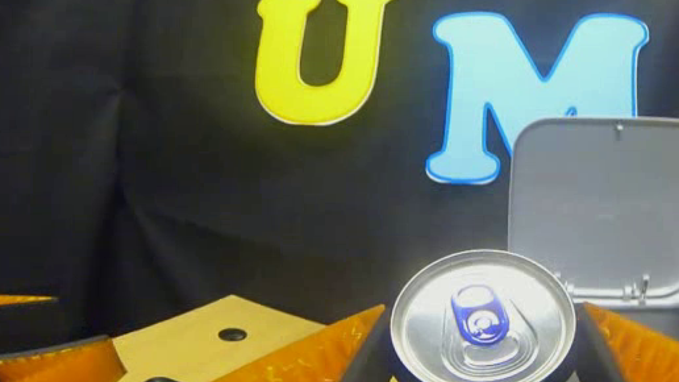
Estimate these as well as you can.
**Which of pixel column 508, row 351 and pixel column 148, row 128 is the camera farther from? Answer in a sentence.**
Depth comparison of pixel column 508, row 351 and pixel column 148, row 128: the farther is pixel column 148, row 128.

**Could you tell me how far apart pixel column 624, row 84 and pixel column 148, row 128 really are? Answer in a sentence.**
The direct distance between pixel column 624, row 84 and pixel column 148, row 128 works out to 96.9 cm.

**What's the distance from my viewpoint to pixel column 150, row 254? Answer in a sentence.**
The z-distance from the camera to pixel column 150, row 254 is 90.0 cm.

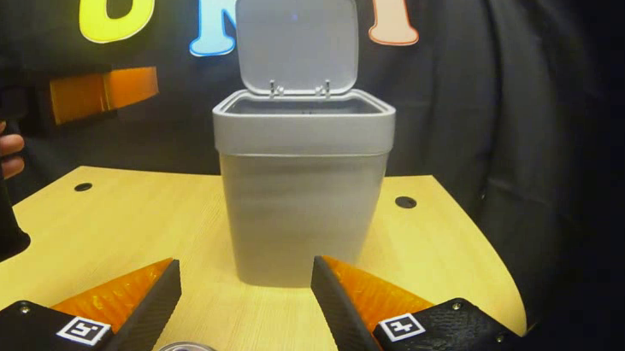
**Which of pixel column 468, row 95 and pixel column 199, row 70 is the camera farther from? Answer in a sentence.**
Depth comparison of pixel column 468, row 95 and pixel column 199, row 70: the farther is pixel column 468, row 95.

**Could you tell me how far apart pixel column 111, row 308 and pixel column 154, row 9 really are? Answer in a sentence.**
The direct distance between pixel column 111, row 308 and pixel column 154, row 9 works out to 74.8 cm.

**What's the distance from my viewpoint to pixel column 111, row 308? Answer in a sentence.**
The z-distance from the camera to pixel column 111, row 308 is 7.7 cm.

